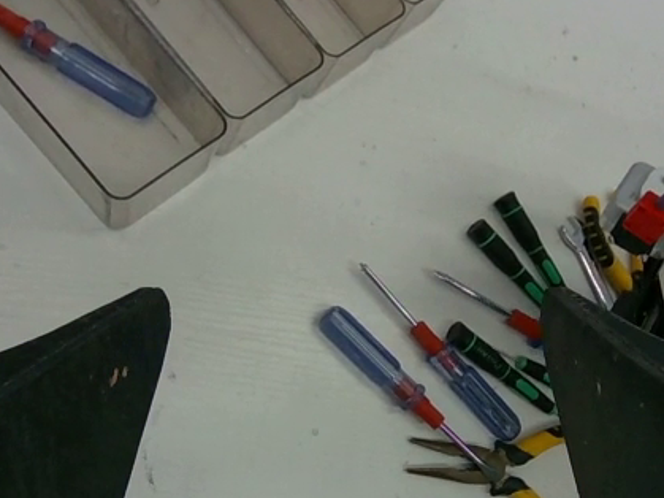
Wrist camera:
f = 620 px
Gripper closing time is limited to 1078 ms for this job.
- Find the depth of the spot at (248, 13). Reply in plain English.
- Its depth is about 41.6 centimeters.
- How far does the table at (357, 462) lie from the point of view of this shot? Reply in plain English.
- 38.5 centimeters, roughly.
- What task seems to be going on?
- The gripper seems to be sorting hand tools into the clear bins.
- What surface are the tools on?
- They are on a white, slightly marked tabletop.
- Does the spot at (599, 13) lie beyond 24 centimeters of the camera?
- yep
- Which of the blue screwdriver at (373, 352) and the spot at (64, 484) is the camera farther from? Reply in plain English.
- The blue screwdriver at (373, 352) is the farther one.
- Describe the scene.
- Several screwdrivers, pliers and other hand tools lie on a white surface, mostly towards the lower right. Clear open bins sit at the top left, and one of them holds a screwdriver with a blue and red handle. Two dark gripper fingers reach in from the left and right edges.
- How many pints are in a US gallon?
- There are 8 US pints in a US gallon.
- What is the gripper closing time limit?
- 1078 ms
